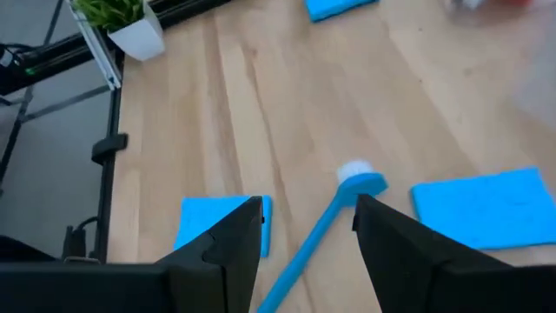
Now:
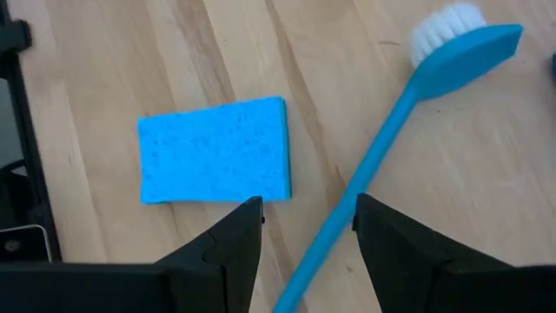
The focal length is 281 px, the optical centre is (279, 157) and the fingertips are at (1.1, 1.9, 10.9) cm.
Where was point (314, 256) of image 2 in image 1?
[278, 288]
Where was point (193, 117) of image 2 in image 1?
[216, 201]
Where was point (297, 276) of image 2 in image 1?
[265, 302]
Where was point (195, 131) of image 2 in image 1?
[215, 209]
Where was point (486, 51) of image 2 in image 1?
[368, 184]
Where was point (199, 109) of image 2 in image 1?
[220, 197]
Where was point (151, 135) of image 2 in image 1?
[189, 209]
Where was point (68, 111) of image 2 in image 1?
[137, 190]
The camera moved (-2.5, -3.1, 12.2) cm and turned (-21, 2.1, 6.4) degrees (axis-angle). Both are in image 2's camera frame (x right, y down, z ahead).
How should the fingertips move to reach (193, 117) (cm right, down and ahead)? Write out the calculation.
Match in image 1: (216, 201)
Lens distortion: small
Corrected for the turn = (216, 201) rotated by (21, -2.1, -6.4) degrees = (204, 104)
Disparity in y = 104 - 117 = -13 px
Pixels from centre = 104 - 157 = -53 px
Depth = (focal length × move down - pixels from centre × move ahead) / disparity = (281 × (-3.1) - (-53) × 12.2) / (-13) = (-871.1 - (-646.6)) / (-13) = -224.5 / (-13) = 17.3 cm
Right of the camera = (x - centre x) × depth / focal length = (193 - 279) × 17.3 / 281 = -5.3 cm
Down from the camera = (y - centre y) × depth / focal length = (117 - 157) × 17.3 / 281 = -2.5 cm
From the fingertips = (right, down, depth) - fingertips = (-5.3, -2.5, 17.3) - (1.1, 1.9, 10.9) = (-6.4, -4.4, 6.4) cm
Between the fingers? no
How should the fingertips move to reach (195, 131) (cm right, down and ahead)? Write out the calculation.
Match in image 1: (215, 209)
Lens distortion: small
Corrected for the turn = (215, 209) rotated by (21, -2.1, -6.4) degrees = (205, 113)
Disparity in y = 113 - 131 = -18 px
Pixels from centre = 113 - 157 = -44 px
Depth = (focal length × move down - pixels from centre × move ahead) / disparity = (281 × (-3.1) - (-44) × 12.2) / (-18) = (-871.1 - (-536.8)) / (-18) = -334.3 / (-18) = 18.6 cm
Right of the camera = (x - centre x) × depth / focal length = (195 - 279) × 18.6 / 281 = -5.6 cm
Down from the camera = (y - centre y) × depth / focal length = (131 - 157) × 18.6 / 281 = -1.7 cm
From the fingertips = (right, down, depth) - fingertips = (-5.6, -1.7, 18.6) - (1.1, 1.9, 10.9) = (-6.7, -3.6, 7.7) cm
Between the fingers? no
